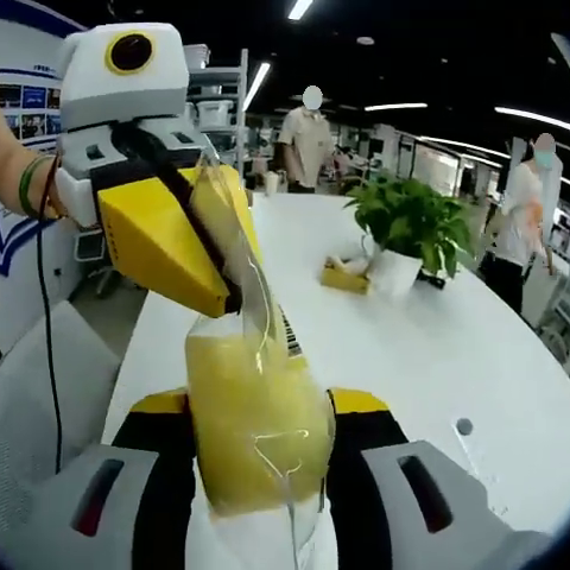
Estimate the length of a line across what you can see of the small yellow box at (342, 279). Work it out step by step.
Actual size ≈ 12.9 cm
Opposite edges: (322, 272), (367, 289)
Apparent size = √((367 − 322)² + (289 − 272)²) = 48 px
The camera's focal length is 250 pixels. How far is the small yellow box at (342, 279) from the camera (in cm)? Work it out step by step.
Distance = focal length × actual size ÷ apparent size = 250 × 12.9 ÷ 48 = 67.2 cm
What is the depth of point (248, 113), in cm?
504.5
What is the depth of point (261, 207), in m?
1.354
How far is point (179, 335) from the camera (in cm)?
48.7
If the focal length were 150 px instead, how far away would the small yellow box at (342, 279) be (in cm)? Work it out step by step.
Distance = focal length × actual size ÷ apparent size = 150 × 12.9 ÷ 48 = 40.3 cm
